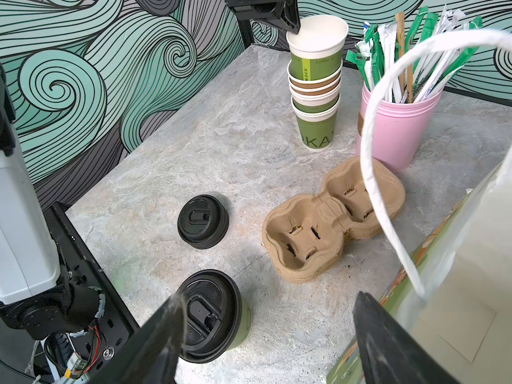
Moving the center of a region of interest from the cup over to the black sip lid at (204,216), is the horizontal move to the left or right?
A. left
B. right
A
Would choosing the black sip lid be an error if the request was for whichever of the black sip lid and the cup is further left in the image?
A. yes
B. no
B
